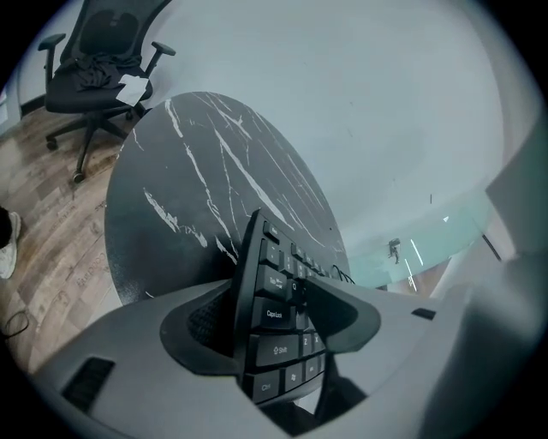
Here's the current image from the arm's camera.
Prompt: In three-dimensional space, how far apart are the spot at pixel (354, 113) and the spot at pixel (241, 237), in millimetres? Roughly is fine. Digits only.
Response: 745

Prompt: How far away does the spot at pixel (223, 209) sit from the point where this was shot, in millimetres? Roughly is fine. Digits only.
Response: 132

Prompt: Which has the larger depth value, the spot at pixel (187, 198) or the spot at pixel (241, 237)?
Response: spot at pixel (241, 237)

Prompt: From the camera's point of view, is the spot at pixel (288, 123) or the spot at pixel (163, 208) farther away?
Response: spot at pixel (288, 123)

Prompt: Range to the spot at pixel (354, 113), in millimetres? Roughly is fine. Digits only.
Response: 460

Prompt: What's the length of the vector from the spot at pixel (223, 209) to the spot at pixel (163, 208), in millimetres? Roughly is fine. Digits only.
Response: 58

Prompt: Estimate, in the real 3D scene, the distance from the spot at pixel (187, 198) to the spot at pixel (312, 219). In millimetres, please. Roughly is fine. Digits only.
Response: 319

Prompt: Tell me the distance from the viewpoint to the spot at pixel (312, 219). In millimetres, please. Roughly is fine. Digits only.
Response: 359

